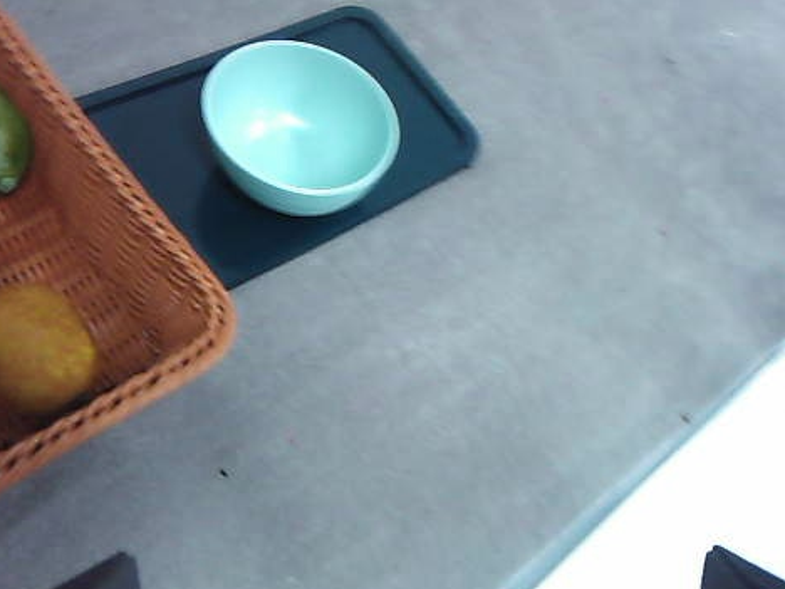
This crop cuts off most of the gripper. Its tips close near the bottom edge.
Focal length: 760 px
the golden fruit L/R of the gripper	Left.
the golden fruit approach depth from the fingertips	25.1 cm.
